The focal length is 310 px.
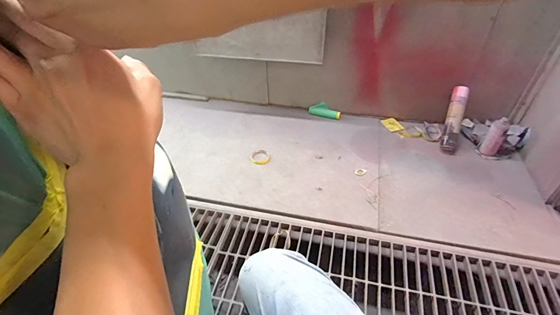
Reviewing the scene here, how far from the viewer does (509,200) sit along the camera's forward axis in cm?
112.8

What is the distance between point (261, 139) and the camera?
4.741ft

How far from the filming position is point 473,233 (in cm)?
105.1

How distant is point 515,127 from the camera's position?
130.9 centimetres

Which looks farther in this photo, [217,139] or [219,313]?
[217,139]

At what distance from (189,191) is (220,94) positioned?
0.676 meters

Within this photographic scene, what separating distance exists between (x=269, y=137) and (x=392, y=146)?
0.559 meters

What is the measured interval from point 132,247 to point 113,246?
0.010m

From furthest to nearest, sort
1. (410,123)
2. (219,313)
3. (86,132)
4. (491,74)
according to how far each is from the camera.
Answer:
(410,123) → (491,74) → (219,313) → (86,132)

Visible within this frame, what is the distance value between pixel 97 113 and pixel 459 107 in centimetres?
142.3

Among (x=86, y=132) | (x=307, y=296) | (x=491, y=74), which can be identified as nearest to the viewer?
(x=86, y=132)

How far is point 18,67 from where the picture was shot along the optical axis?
226mm

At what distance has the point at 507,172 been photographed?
4.002ft

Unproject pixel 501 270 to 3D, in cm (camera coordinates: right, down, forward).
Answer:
(69.8, 35.5, 97.0)

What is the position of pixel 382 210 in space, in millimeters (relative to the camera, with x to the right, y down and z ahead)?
(376, 194, 1125)

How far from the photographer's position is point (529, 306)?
90.1 cm

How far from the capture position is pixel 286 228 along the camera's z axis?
1.099 meters

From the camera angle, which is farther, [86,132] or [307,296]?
[307,296]

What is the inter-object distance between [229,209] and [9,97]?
965 mm

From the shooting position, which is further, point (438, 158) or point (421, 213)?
point (438, 158)

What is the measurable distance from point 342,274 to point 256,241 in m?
0.316

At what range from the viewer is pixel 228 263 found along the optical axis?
1013mm

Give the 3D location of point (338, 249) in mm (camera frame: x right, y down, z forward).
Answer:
(202, 316, 1054)
